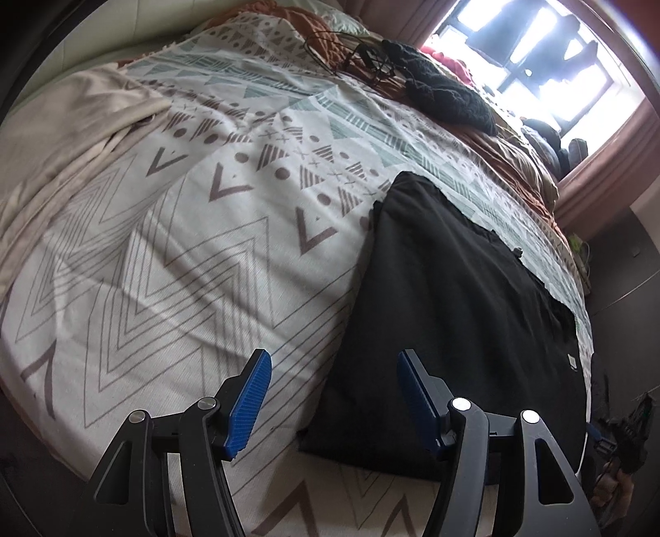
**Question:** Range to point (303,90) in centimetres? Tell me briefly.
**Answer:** 35.4 cm from the camera.

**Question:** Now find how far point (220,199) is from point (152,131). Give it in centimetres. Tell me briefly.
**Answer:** About 14.4 cm.

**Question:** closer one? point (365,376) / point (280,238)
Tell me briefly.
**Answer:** Should be point (365,376).

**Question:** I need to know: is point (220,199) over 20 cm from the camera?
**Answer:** No

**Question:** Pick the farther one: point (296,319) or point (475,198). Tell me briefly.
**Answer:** My answer is point (475,198).

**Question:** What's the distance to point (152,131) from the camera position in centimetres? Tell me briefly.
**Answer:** Somewhere near 17.8 cm.

